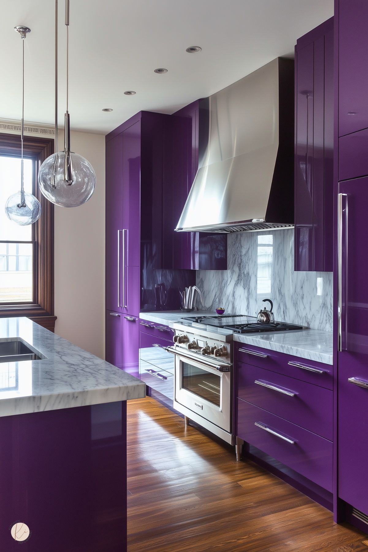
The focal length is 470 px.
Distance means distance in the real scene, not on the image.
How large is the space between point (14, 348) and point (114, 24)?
6.71ft

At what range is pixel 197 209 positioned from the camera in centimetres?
387

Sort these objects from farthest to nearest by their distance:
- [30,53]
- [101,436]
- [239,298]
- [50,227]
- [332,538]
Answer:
[50,227]
[239,298]
[30,53]
[332,538]
[101,436]

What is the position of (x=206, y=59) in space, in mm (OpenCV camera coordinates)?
(158, -1526, 3289)

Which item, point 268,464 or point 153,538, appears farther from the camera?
point 268,464

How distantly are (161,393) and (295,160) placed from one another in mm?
2339

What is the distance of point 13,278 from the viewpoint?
5.02m

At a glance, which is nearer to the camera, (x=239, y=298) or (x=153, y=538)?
(x=153, y=538)

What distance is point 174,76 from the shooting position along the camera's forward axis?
3.59 meters

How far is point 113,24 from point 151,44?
0.34 metres

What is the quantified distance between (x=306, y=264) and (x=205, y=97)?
204cm

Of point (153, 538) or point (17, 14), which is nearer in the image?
point (153, 538)

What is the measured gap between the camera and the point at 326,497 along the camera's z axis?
2445 mm

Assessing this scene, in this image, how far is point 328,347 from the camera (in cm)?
253

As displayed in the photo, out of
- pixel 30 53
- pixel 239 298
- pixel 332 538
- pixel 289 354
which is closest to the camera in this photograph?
pixel 332 538

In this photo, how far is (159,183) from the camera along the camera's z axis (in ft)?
14.9

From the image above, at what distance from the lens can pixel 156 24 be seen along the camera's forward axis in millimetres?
2797

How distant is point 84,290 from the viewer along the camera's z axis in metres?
5.28

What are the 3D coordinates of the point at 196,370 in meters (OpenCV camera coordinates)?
(0.09, 0.71, 3.49)

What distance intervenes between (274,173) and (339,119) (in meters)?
0.85

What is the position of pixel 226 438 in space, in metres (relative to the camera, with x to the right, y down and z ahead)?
(0.28, 1.08, 3.11)

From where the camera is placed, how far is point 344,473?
224 cm

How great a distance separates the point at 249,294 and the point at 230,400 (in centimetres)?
112
